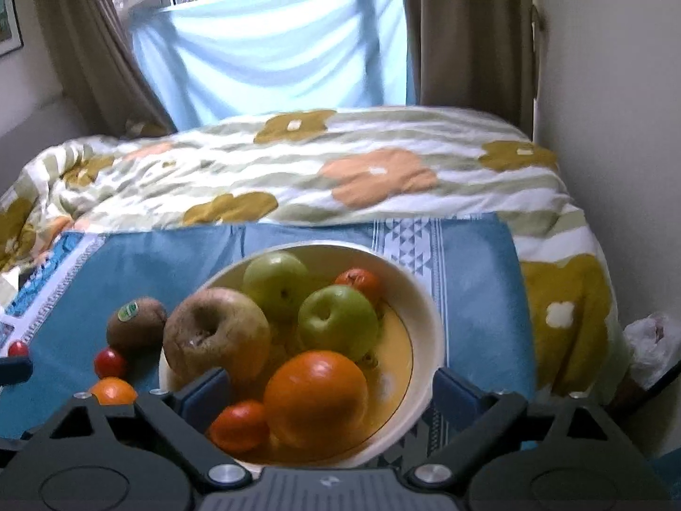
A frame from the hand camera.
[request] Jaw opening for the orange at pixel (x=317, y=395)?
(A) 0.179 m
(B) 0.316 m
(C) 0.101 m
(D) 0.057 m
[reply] (D) 0.057 m
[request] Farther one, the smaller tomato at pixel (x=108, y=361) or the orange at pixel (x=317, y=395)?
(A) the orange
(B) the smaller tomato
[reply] (B) the smaller tomato
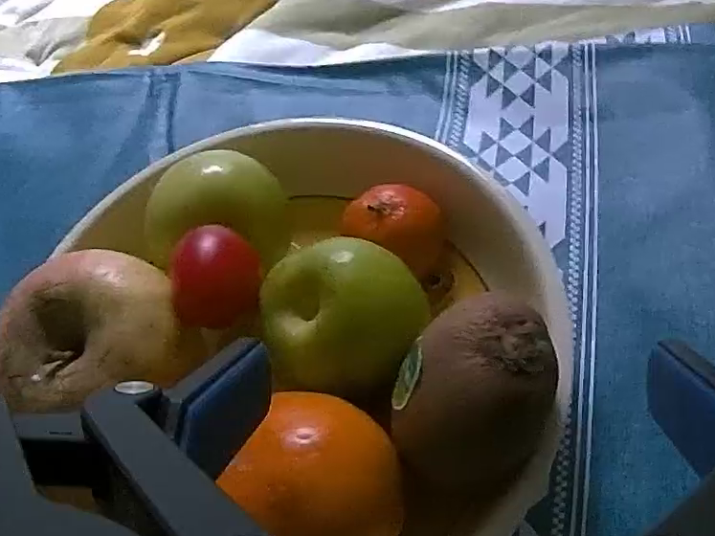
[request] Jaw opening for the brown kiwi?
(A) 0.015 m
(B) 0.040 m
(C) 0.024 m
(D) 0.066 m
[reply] (B) 0.040 m
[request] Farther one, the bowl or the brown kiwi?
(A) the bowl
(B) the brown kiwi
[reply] (A) the bowl
